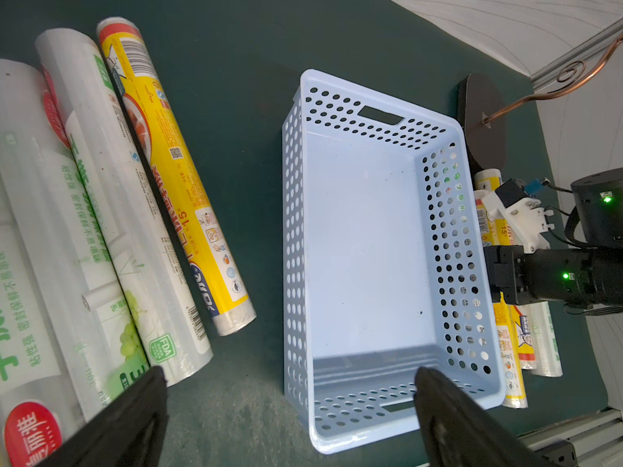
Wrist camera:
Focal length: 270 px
distance gripper fingertips→the white roll near (164, 311)? [mm]

162 millimetres.

Lateral offset, tool tip to the basket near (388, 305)? [mm]

Right 124 millimetres.

How much more must the gripper move forward for its fingers to be level with the basket? [mm]

220 millimetres.

